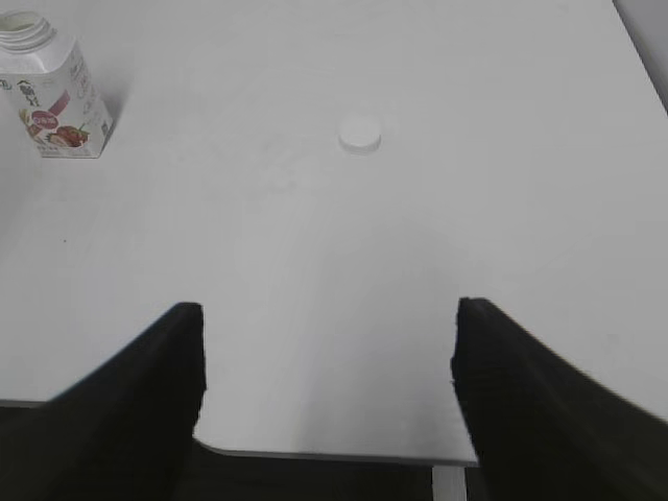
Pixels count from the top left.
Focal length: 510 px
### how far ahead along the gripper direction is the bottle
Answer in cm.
32.3

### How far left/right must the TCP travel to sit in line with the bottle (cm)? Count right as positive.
-21.7

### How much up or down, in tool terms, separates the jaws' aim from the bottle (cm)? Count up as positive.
+1.5

